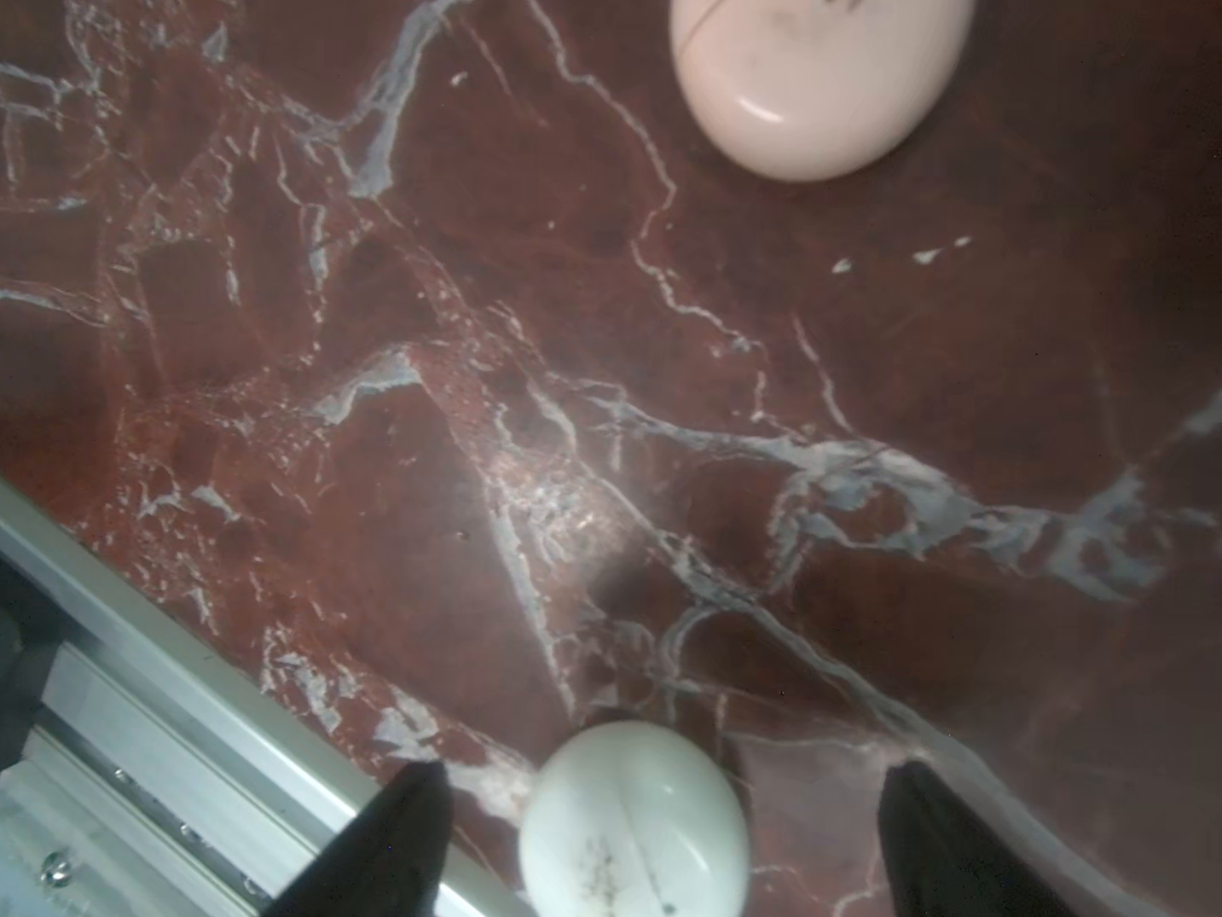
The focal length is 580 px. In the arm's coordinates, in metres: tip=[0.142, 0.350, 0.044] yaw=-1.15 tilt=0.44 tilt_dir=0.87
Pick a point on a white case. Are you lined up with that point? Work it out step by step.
White case: at (635, 849)
Spot straight below the gripper: (694, 691)
Error right in the image: about -0.009 m
Error up in the image: about -0.022 m
Image right, in the arm's axes = (cos(yaw), sin(yaw)) = (cos(-1.15), sin(-1.15)) = (0.408, -0.913)
Image up, in the arm's axes = (-sin(yaw), cos(yaw)) = (0.913, 0.408)
Move = error right * image right + error up * image up = -0.009 * (0.408, -0.913) + (-0.022) * (0.913, 0.408) = (-0.024, -0.001) m
Target = tip + move = (0.142, 0.350) + (-0.024, -0.001) = (0.118, 0.349) m
Length of the move = sqrt((-0.024)^2 + (-0.001)^2) = 0.024 m
Lined up (within 0.02 m)? 0.024 >= 0.02, so no
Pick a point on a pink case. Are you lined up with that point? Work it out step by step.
Pink case: at (822, 65)
Spot straight below the gripper: (694, 691)
Error right in the image: about 0.023 m
Error up in the image: about 0.110 m
Image right, in the arm's axes = (cos(yaw), sin(yaw)) = (cos(-1.15), sin(-1.15)) = (0.408, -0.913)
Image up, in the arm's axes = (-sin(yaw), cos(yaw)) = (0.913, 0.408)
Move = error right * image right + error up * image up = 0.023 * (0.408, -0.913) + 0.110 * (0.913, 0.408) = (0.110, 0.024) m
Target = tip + move = (0.142, 0.350) + (0.110, 0.024) = (0.252, 0.374) m
Length of the move = sqrt(0.110^2 + 0.024^2) = 0.113 m
Lined up (within 0.02 m)? 0.113 >= 0.02, so no
